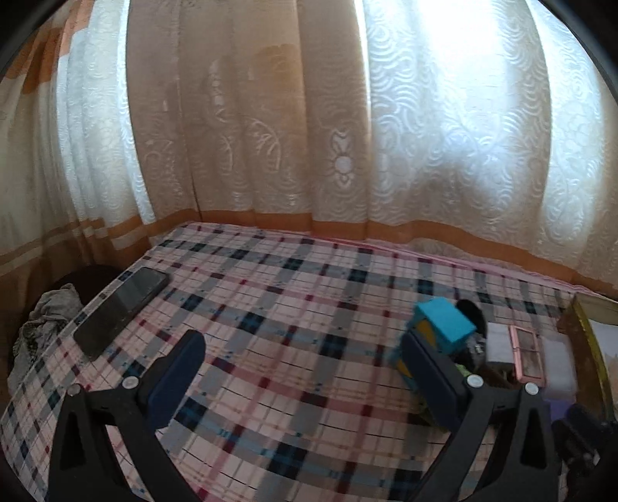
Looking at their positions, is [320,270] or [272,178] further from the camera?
[272,178]

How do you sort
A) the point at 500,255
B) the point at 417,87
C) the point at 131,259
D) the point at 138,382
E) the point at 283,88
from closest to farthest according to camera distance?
the point at 138,382
the point at 417,87
the point at 283,88
the point at 500,255
the point at 131,259

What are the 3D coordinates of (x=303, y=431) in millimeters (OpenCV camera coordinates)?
(0, 120, 139)

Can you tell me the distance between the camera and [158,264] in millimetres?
326

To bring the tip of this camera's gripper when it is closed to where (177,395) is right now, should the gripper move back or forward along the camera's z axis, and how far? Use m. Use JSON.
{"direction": "back", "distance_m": 0.059}

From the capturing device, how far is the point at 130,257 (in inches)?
20.10

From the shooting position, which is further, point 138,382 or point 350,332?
point 350,332

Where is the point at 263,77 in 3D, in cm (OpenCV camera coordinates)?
(-5.4, -25.6, 24.7)

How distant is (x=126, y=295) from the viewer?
0.832 ft

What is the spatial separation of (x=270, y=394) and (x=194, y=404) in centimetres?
6.5

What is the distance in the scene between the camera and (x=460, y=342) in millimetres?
125

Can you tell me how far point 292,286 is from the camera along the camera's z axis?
27.3 centimetres

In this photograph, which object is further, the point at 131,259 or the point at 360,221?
the point at 131,259

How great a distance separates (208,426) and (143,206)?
0.459 m

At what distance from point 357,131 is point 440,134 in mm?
120

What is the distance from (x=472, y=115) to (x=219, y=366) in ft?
1.360

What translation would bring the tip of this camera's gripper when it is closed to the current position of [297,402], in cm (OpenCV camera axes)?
(-0.3, 7.1, 2.8)

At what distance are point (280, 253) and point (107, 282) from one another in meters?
0.582

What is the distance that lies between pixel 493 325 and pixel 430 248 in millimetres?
181

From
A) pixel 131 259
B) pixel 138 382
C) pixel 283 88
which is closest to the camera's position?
pixel 138 382

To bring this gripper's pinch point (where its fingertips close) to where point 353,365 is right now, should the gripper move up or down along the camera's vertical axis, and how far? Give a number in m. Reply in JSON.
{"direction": "down", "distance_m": 0.051}

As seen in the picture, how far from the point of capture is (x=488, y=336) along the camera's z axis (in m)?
0.164

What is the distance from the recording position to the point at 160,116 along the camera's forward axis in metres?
0.304

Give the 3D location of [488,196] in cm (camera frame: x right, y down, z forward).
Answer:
(25.7, -9.4, 24.2)

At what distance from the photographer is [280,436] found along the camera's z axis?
135mm

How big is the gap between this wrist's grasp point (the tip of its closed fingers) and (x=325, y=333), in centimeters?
9.3

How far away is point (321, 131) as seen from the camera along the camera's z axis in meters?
0.264
